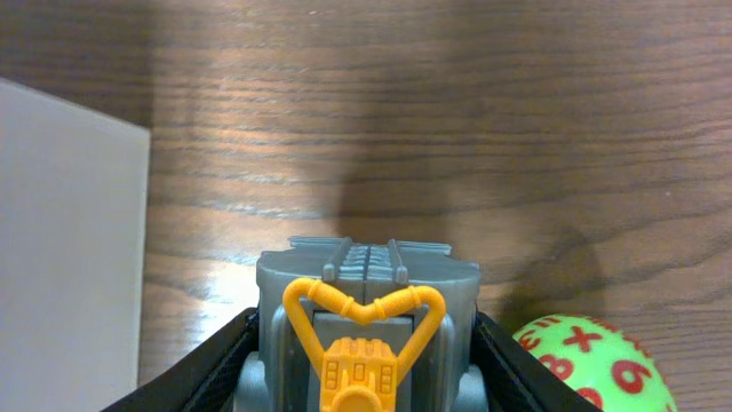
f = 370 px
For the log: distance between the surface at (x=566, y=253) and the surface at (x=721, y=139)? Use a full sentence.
Going straight from the surface at (x=566, y=253) to the surface at (x=721, y=139) covers 103mm.
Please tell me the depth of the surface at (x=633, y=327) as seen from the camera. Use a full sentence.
Measured from the camera, the surface at (x=633, y=327) is 191mm away.
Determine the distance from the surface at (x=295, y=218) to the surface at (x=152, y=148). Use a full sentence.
A straight line from the surface at (x=295, y=218) to the surface at (x=152, y=148) would be 78mm long.
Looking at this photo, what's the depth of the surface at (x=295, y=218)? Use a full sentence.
The surface at (x=295, y=218) has a depth from the camera of 183mm.
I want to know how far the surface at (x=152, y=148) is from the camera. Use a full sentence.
Relative to the camera, the surface at (x=152, y=148) sits at a depth of 181mm.
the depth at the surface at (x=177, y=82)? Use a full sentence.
From the viewpoint of this photo, the surface at (x=177, y=82) is 181mm away.
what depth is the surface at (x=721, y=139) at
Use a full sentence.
From the lens, the surface at (x=721, y=139) is about 193mm away.
